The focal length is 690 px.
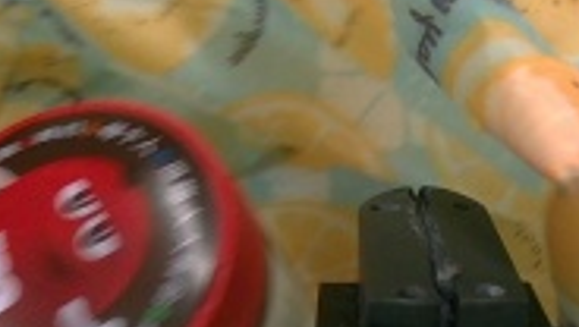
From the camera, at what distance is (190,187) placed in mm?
115

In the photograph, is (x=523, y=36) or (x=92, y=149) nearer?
(x=523, y=36)

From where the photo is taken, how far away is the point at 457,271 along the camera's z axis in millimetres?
85

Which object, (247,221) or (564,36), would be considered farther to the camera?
(564,36)

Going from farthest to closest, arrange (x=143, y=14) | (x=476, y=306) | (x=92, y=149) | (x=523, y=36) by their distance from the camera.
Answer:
(x=143, y=14) → (x=92, y=149) → (x=523, y=36) → (x=476, y=306)

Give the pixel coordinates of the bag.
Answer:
(341, 4)

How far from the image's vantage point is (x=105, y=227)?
0.113 metres

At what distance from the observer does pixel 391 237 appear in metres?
0.095

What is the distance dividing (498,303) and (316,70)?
10.5cm

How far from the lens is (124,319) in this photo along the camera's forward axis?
0.104m

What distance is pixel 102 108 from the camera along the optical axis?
0.428 ft

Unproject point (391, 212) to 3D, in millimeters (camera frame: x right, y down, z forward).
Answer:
(16, 8, 107)

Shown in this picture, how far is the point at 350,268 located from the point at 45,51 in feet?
0.319

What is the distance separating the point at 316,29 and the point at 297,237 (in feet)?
0.181

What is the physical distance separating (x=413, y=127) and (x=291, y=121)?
3.2 cm

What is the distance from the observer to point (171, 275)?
0.350ft

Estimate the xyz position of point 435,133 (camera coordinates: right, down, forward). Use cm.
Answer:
(3.5, -0.7, 16.2)

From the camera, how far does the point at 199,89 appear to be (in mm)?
181
